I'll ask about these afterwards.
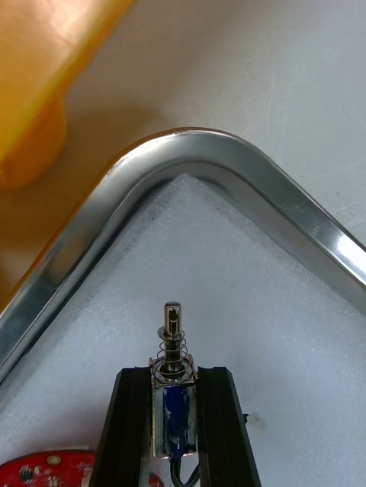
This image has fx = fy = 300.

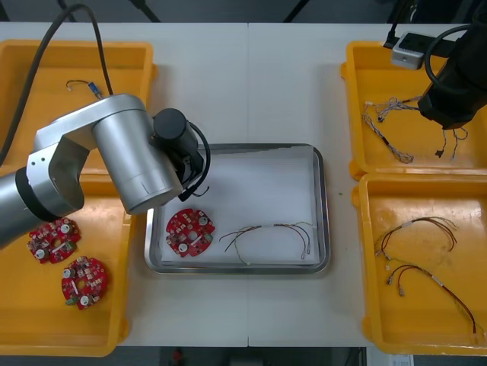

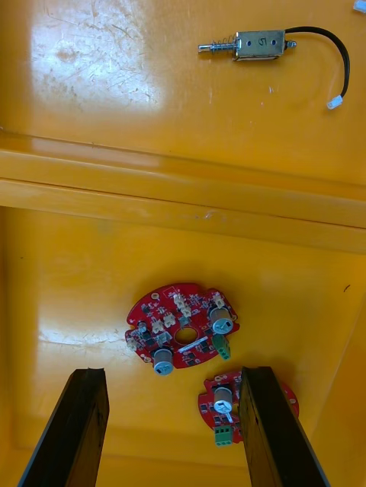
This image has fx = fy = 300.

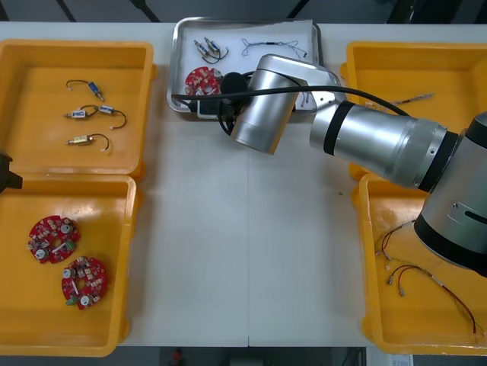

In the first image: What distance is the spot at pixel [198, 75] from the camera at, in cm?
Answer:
12.1 centimetres
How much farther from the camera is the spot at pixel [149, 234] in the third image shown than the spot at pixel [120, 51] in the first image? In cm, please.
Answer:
11.8 centimetres
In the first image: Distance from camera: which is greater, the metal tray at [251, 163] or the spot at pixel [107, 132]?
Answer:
the spot at pixel [107, 132]
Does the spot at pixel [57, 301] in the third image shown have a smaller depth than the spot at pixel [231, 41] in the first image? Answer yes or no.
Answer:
no
